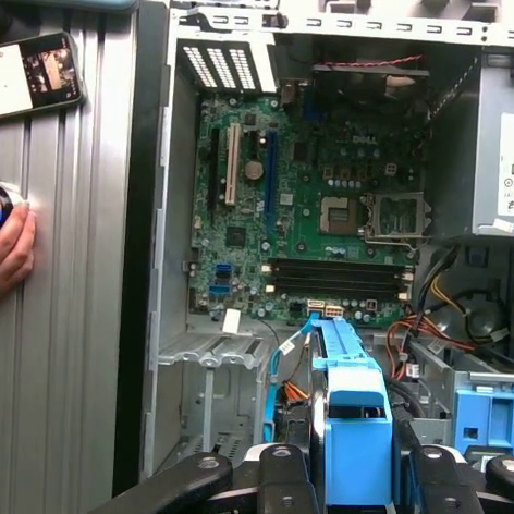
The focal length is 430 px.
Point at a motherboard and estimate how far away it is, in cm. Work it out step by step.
Location: (309, 217)
Endpoints: (193, 203), (427, 218)
Size in the image = sqrt((427 - 193)**2 + (218 - 203)**2) = 234 px
True size ~ 25.0 cm
Depth = focal length * true size / size in the image = 430 * 25.0 / 234 = 45.9 cm
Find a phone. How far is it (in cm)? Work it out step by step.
Location: (22, 76)
Endpoints: (13, 43), (25, 112)
Size in the image = sqrt((25 - 13)**2 + (112 - 43)**2) = 70 px
True size ~ 7.8 cm
Depth = focal length * true size / size in the image = 430 * 7.8 / 70 = 47.9 cm
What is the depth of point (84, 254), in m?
0.486
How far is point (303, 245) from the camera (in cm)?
47.0
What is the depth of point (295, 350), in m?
0.482
